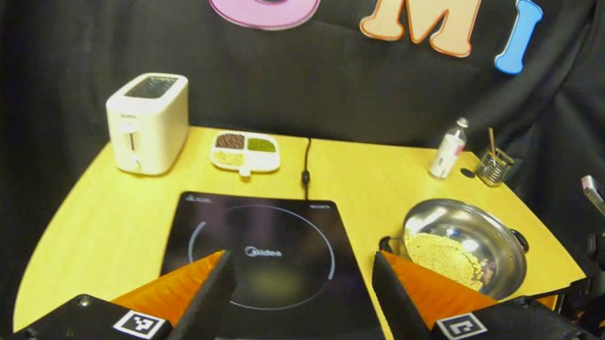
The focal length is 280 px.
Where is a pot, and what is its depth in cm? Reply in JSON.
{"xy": [490, 249], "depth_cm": 41.4}
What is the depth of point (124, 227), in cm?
36.0
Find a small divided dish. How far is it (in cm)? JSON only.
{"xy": [244, 150], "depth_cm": 65.0}
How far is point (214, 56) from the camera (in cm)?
65.0
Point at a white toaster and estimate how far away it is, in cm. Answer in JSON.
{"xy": [147, 106], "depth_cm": 46.1}
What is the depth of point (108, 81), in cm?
61.0
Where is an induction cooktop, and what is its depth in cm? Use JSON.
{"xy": [298, 326], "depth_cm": 25.2}
